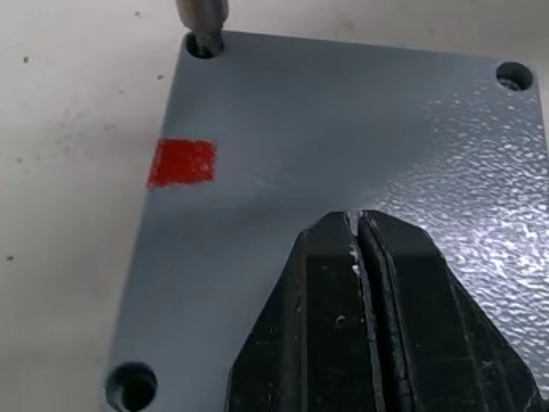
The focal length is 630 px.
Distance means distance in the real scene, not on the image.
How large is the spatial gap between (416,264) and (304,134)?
0.118 ft

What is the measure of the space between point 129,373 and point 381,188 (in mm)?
50

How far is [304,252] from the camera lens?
8.9cm

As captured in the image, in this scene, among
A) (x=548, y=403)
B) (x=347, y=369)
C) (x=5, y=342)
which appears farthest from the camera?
(x=5, y=342)

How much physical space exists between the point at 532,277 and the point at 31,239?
12.2cm

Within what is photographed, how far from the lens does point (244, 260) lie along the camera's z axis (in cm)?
10.1

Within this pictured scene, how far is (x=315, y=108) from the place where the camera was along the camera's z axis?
0.113 m

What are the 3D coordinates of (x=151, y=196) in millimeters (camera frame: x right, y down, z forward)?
(-21, -2, 108)

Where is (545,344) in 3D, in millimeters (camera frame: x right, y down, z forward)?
(42, 22, 96)

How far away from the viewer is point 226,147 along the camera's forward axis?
0.113 metres

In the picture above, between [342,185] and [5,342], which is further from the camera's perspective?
[5,342]

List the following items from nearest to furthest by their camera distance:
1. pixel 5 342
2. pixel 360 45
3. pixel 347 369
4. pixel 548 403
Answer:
pixel 347 369, pixel 548 403, pixel 360 45, pixel 5 342

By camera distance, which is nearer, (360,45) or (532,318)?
(532,318)

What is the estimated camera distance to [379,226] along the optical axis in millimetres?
97

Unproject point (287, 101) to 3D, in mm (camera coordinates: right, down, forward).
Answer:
(2, -19, 115)

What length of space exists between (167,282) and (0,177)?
9.4 cm

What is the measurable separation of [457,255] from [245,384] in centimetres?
4.9

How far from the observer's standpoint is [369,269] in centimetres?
9.1

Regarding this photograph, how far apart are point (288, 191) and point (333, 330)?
3.9 centimetres

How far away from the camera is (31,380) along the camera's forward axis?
5.73 inches

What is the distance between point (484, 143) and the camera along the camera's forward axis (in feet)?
0.370

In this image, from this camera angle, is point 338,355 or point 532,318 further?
point 532,318

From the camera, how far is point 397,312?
0.071m
